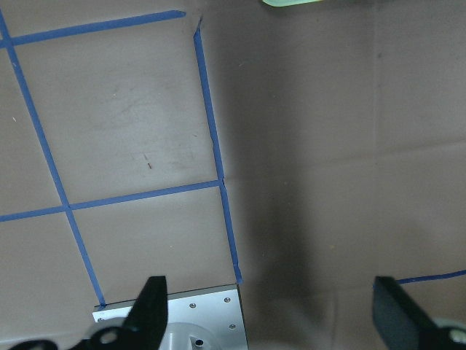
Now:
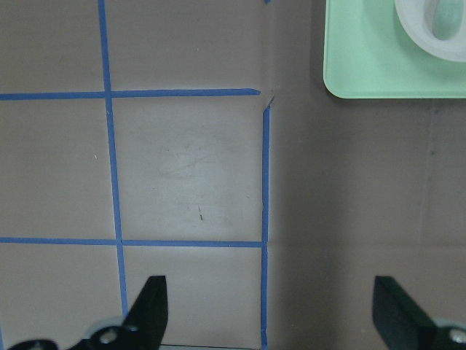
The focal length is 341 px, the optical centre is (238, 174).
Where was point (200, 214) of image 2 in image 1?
[147, 162]
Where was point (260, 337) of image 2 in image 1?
[234, 272]
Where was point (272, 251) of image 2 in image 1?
[231, 187]
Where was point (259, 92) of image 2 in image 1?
[184, 14]
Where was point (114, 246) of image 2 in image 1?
[63, 213]
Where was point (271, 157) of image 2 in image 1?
[212, 87]
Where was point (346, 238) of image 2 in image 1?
[303, 160]
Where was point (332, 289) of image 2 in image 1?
[297, 213]
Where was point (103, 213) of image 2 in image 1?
[40, 180]
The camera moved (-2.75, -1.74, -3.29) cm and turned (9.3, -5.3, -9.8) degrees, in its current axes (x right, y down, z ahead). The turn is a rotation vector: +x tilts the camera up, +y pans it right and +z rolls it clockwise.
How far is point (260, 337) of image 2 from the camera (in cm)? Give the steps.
In image 1: (234, 272)
Lens distortion: small
Corrected for the turn = (234, 272) rotated by (-9.3, 5.3, 9.8) degrees = (244, 336)
Disparity in x = 244 - 260 = -16 px
Pixels from centre = 244 - 238 = 6 px
Depth = (focal length * move right - pixels from centre * move ahead) / disparity = (341 * (-2.75) - 6 * (-3.29)) / (-16) = (-937.75 - (-19.74)) / (-16) = -918.01 / (-16) = 57.4 cm
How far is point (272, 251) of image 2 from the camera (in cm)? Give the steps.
In image 1: (231, 187)
Lens distortion: small
Corrected for the turn = (231, 187) rotated by (-9.3, 5.3, 9.8) degrees = (256, 244)
Disparity in x = 256 - 272 = -16 px
Pixels from centre = 256 - 238 = 18 px
Depth = (focal length * move right - pixels from centre * move ahead) / disparity = (341 * (-2.75) - 18 * (-3.29)) / (-16) = (-937.75 - (-59.22)) / (-16) = -878.53 / (-16) = 54.9 cm
